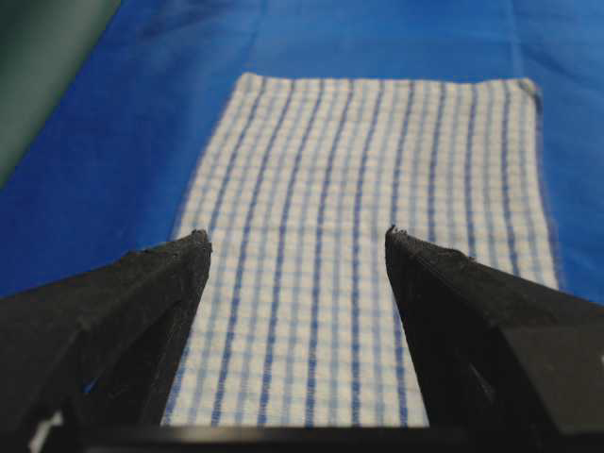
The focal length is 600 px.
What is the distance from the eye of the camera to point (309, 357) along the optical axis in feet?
1.19

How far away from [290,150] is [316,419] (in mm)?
228

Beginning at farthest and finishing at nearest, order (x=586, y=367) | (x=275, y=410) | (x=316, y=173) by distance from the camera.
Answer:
(x=316, y=173) → (x=275, y=410) → (x=586, y=367)

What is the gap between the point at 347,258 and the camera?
410mm

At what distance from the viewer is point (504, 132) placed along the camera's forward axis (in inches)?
19.02

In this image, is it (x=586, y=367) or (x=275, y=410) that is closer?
(x=586, y=367)

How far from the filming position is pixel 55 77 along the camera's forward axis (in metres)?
0.56

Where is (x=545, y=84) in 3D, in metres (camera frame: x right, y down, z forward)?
(0.221, -0.120, 0.520)

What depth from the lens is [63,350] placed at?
3.53 inches

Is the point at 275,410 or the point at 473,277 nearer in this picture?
the point at 473,277

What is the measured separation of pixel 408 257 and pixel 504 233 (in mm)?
297

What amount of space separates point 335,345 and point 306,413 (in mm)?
47

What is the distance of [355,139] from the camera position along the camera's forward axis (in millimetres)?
491

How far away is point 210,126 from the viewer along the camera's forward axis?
51.6 centimetres

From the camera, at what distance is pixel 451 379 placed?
0.419ft

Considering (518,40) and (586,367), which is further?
(518,40)

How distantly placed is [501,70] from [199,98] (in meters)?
0.27

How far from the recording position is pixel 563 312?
9.8 centimetres

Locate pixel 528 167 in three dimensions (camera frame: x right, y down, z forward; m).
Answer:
(0.179, -0.042, 0.455)

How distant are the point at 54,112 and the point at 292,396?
360 mm

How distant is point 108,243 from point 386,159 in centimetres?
22.1

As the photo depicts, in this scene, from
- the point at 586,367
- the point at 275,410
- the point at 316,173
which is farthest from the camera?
the point at 316,173

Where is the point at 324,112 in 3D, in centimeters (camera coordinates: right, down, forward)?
(2.8, -9.5, 51.7)
